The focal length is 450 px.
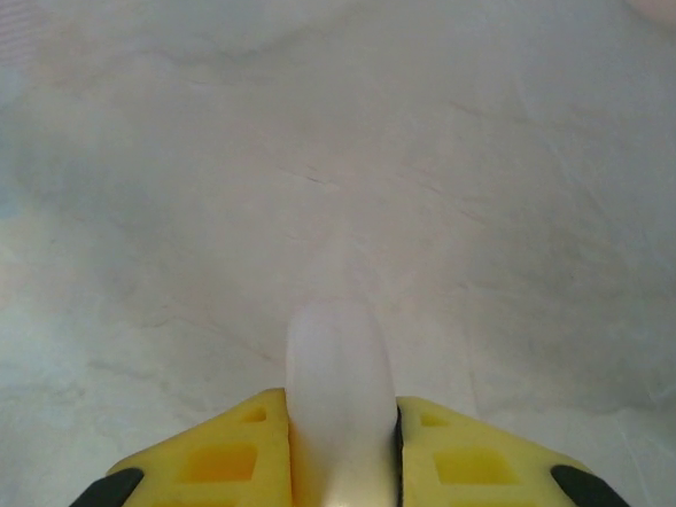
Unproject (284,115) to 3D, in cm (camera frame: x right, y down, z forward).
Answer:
(-2.6, -6.6, 21.4)

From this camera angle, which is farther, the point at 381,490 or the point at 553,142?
the point at 553,142

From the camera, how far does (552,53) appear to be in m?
0.151

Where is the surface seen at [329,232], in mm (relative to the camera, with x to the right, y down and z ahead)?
(-3, -9, 190)

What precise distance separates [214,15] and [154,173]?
0.320 ft

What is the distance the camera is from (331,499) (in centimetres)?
7.2

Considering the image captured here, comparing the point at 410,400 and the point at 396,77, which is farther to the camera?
the point at 396,77

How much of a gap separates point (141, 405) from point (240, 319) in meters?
0.082

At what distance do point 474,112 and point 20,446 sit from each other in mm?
346

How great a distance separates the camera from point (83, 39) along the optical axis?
34.2 centimetres

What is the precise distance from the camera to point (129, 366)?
0.250 metres

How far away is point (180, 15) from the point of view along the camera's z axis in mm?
275

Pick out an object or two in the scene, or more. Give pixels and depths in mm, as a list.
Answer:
- white charging case (338,365): 80 mm

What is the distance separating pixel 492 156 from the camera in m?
0.157

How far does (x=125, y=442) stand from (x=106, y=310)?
77 mm

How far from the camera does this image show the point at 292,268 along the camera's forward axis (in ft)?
0.649

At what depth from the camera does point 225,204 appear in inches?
8.94

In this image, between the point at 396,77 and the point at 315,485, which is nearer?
the point at 315,485
